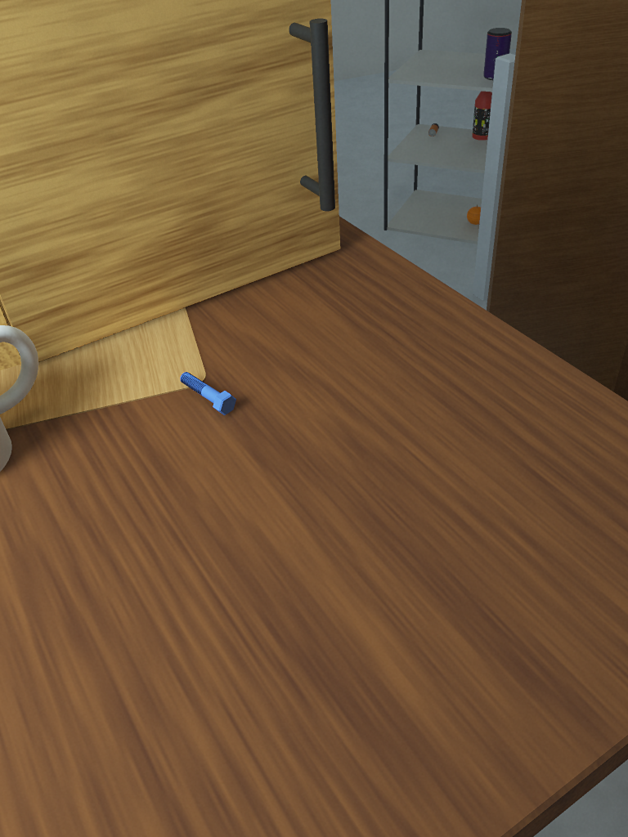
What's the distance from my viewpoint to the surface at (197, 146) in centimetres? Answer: roughly 48.2 cm
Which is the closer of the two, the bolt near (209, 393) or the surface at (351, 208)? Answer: the bolt near (209, 393)
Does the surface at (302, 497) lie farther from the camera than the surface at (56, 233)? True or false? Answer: false
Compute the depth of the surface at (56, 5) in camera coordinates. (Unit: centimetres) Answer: roughly 39.5 cm
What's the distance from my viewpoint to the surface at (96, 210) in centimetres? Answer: roughly 46.9 cm
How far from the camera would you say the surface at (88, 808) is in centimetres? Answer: roughly 28.7 cm
